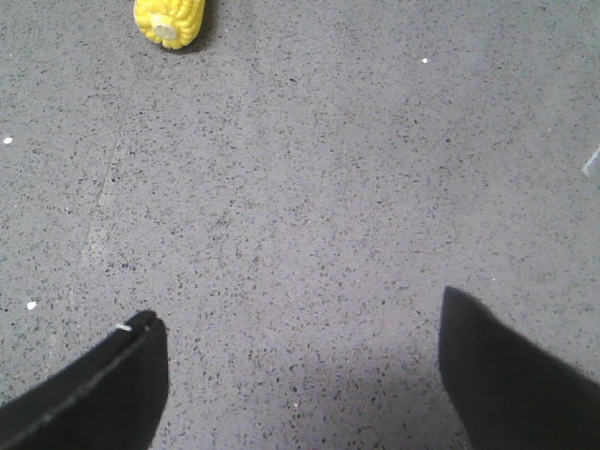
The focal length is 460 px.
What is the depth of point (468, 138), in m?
0.33
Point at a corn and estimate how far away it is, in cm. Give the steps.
Location: (170, 22)
Edges: (137, 24), (201, 24)
Size in the image = 201 - 137 = 64 px
Real size ≈ 4.8 cm
Distance from the camera = focal length × real size / size in the image = 460 × 4.8 / 64 = 34.5 cm
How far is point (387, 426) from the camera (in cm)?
23.9
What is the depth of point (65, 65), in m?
0.37
